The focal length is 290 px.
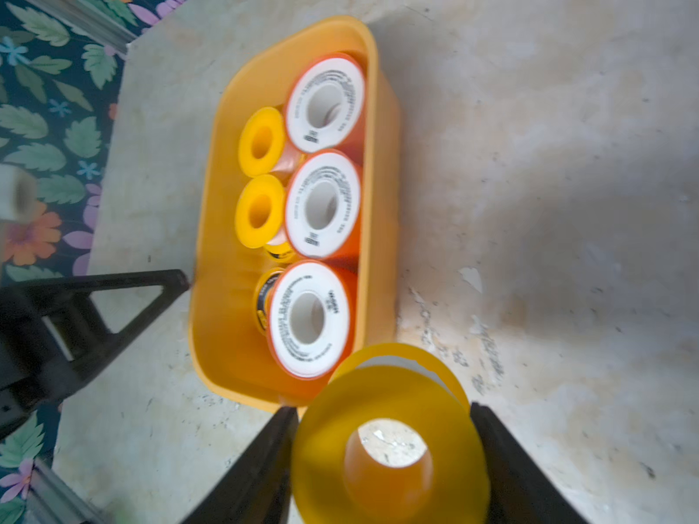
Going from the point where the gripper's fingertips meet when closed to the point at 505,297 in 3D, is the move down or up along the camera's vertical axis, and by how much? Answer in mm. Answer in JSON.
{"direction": "up", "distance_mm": 28}

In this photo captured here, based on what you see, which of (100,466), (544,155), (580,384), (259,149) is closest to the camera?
(580,384)

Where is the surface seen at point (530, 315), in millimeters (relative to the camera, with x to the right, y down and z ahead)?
(108, 30, 168)

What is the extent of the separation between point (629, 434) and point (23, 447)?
83.3 centimetres

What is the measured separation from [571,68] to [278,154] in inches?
8.24

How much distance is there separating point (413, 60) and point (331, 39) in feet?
0.228

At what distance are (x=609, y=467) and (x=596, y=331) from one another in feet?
0.208

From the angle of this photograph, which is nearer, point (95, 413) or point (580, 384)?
point (580, 384)

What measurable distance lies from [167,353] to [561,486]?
0.400 metres

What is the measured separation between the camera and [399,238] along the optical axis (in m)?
0.221

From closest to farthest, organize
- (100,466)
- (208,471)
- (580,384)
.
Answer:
(580,384)
(208,471)
(100,466)

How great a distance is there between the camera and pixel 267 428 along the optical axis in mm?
83

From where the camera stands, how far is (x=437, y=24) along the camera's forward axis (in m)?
0.226

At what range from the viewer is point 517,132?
0.183 m

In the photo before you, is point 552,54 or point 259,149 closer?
point 552,54

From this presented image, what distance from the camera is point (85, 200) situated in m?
0.600

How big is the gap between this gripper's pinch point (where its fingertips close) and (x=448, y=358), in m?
0.112

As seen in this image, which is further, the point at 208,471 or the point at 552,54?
the point at 208,471

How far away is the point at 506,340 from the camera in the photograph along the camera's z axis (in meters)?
0.173

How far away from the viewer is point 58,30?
56.3cm

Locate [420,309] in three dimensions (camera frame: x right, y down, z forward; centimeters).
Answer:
(5.2, 3.1, 20.6)

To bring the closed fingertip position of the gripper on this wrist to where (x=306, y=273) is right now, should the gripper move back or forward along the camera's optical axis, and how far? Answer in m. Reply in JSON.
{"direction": "forward", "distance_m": 0.100}

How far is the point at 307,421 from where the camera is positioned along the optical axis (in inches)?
3.38

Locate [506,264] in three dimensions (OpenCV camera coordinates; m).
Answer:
(0.100, 0.002, 0.178)

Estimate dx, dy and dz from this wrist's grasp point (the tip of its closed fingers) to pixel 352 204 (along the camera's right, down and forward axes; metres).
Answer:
(-0.006, -0.083, 0.087)

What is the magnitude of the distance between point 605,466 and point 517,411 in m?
0.043

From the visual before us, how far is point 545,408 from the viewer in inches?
6.25
